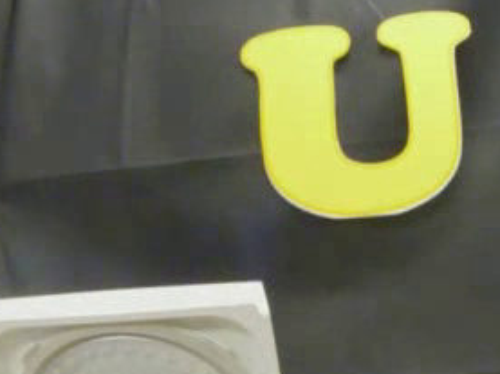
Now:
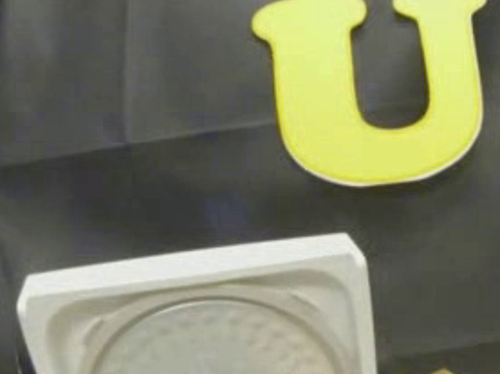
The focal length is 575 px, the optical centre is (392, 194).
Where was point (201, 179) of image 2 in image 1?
[194, 204]
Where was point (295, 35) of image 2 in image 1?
[280, 66]
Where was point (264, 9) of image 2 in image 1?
[252, 40]
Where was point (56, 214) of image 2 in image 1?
[55, 232]
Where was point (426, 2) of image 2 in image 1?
[410, 34]
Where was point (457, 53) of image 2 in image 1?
[439, 86]
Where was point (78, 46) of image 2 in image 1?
[84, 71]
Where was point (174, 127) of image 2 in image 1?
[167, 153]
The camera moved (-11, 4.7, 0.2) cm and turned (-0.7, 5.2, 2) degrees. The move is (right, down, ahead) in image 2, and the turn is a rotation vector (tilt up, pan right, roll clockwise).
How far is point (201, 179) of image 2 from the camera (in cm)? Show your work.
Match in image 1: (194, 204)
Lens distortion: too large to triangulate
Estimated depth ~ 85.8 cm
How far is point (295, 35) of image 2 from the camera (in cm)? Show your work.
Match in image 1: (280, 66)
Lens distortion: too large to triangulate
Estimated depth ~ 85.8 cm
